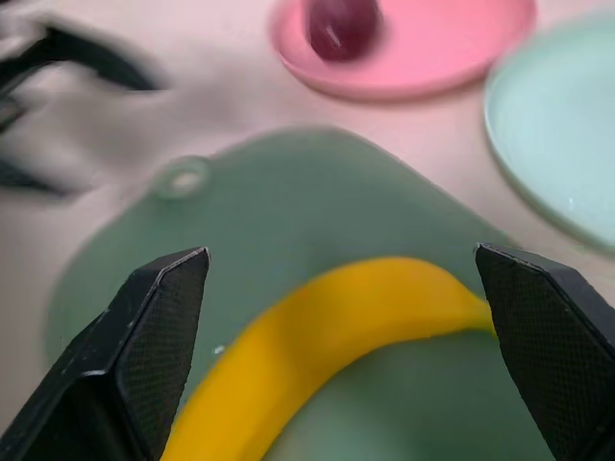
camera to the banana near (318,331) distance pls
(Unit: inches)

5.6

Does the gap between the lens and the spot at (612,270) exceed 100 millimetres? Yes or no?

yes

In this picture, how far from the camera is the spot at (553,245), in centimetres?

17.8

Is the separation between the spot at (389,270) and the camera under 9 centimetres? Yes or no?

no

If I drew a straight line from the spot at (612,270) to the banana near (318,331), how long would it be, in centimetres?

13.5

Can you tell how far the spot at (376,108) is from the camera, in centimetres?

25.4

